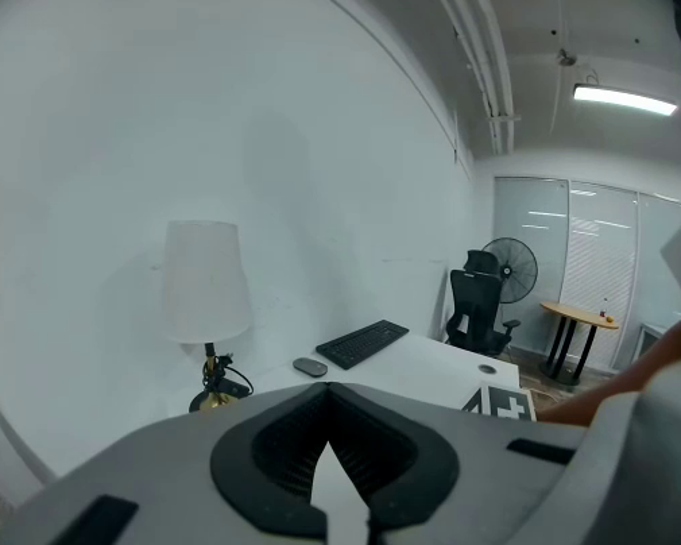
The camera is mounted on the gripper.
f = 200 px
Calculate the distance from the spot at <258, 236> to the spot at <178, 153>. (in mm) 251 millimeters
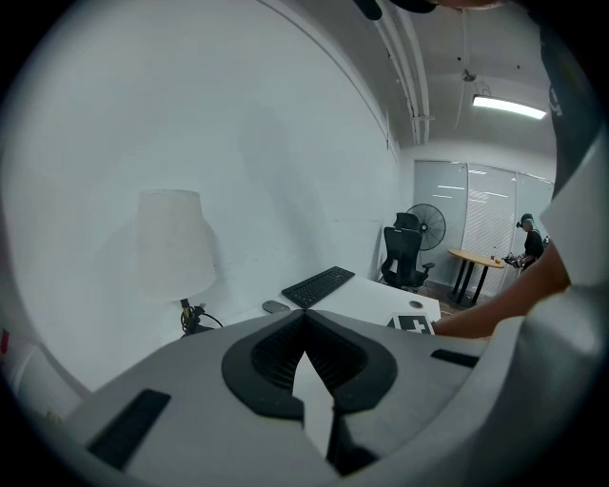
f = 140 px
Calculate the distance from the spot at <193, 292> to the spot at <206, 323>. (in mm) 264 millimeters
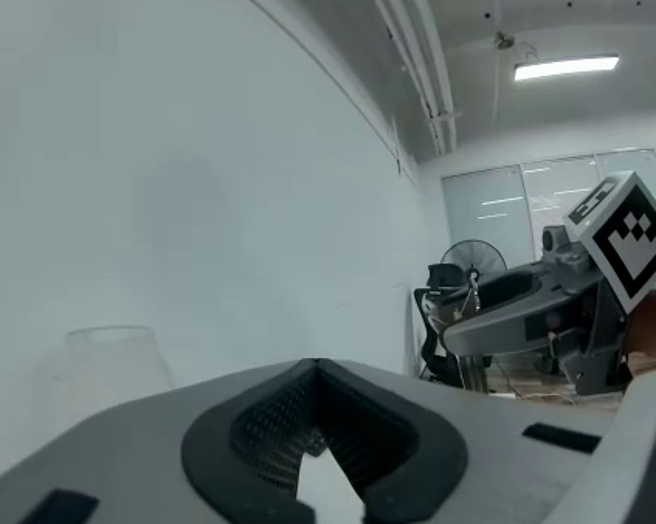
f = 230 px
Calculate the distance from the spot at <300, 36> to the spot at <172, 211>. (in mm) 1015 millimeters
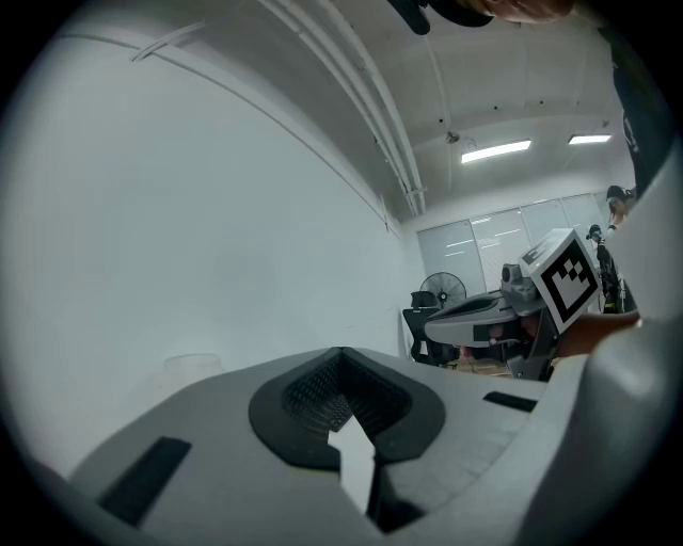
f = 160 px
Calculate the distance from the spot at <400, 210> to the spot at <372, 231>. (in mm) 2156 millimeters
